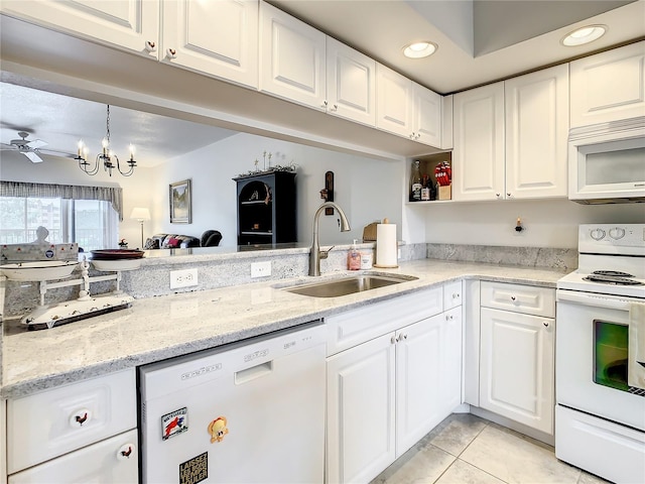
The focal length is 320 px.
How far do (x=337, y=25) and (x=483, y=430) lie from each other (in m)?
2.45

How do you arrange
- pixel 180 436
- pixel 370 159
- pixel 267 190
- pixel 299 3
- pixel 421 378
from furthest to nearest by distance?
pixel 267 190 > pixel 370 159 > pixel 421 378 > pixel 299 3 > pixel 180 436

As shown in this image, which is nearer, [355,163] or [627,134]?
[627,134]

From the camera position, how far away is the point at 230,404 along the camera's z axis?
96 cm

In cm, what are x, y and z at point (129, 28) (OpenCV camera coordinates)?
(-63, -69, 106)

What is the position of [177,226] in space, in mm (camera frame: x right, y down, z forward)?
(-2208, -238, 4957)

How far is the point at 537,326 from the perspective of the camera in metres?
1.83

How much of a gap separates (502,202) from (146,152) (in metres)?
4.56

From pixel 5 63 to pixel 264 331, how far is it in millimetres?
1231

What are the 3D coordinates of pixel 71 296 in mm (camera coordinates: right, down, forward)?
(-920, 201, 1188)

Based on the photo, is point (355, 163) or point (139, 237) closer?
point (355, 163)

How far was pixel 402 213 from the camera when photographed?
2.68 m

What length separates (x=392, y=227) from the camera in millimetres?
2297

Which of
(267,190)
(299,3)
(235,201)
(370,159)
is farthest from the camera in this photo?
(235,201)

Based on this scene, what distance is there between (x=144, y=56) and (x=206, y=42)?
0.24m

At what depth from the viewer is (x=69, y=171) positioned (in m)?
3.37

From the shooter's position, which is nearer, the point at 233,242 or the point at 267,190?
the point at 267,190

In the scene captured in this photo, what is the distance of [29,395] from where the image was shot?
67 centimetres

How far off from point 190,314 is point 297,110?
109cm

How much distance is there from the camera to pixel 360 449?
140cm

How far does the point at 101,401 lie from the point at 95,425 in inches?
2.0

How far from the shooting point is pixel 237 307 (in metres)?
1.25

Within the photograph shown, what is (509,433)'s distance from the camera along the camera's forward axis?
1967mm
